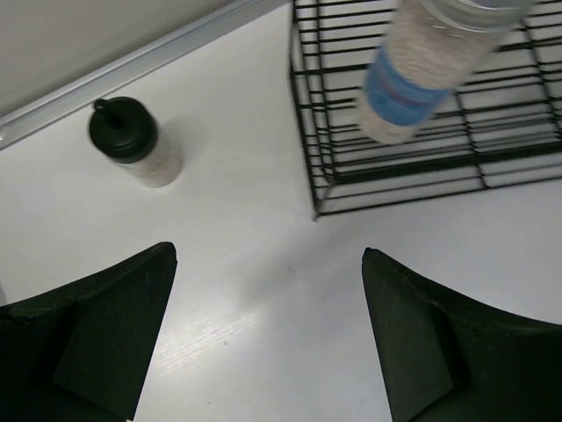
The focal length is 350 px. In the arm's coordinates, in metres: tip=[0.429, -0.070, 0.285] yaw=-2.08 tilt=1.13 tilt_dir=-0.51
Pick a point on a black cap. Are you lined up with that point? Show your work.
Black cap: at (124, 131)
Where the gripper would land if it went straight down: (274, 283)
Gap right in the picture ≈ -0.143 m
Gap up in the picture ≈ 0.132 m
Picture right, in the arm's axes = (cos(yaw), sin(yaw)) = (cos(-2.08), sin(-2.08)) = (-0.487, -0.873)
Picture up, in the arm's axes = (-sin(yaw), cos(yaw)) = (0.873, -0.487)
Move = gap right × picture right + gap up × picture up = -0.143 × (-0.487, -0.873) + 0.132 × (0.873, -0.487) = (0.185, 0.061) m
Target = tip + move = (0.429, -0.070) + (0.185, 0.061) = (0.614, -0.009) m
Length of the move = √(0.185² + 0.061²) = 0.195 m
Lined up (within 0.02 m)? 0.195 ≥ 0.02, so no
